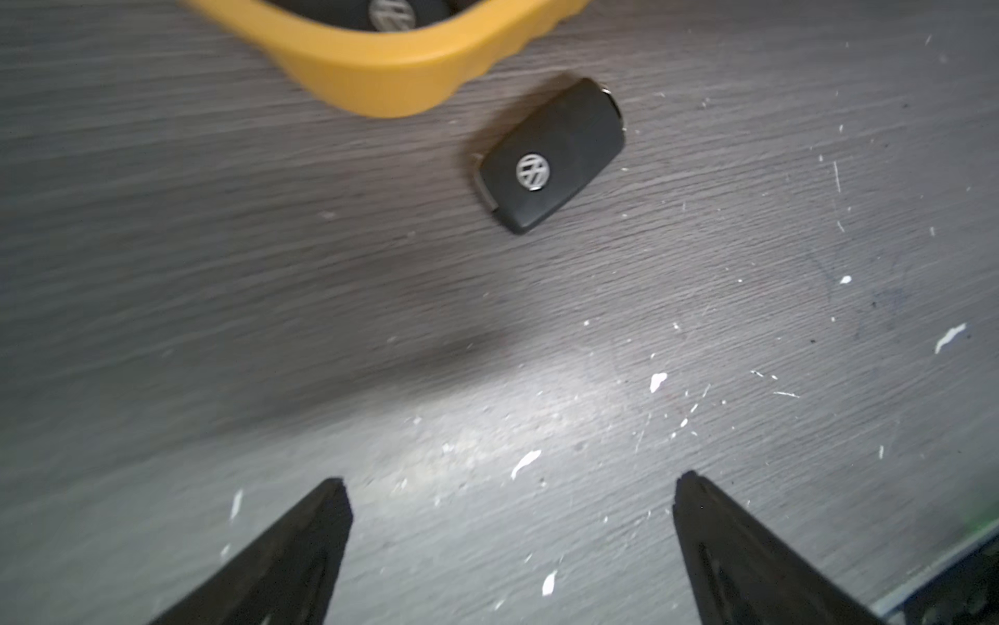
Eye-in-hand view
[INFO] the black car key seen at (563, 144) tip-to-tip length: 6.4 cm
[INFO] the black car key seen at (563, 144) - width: 3.2 cm
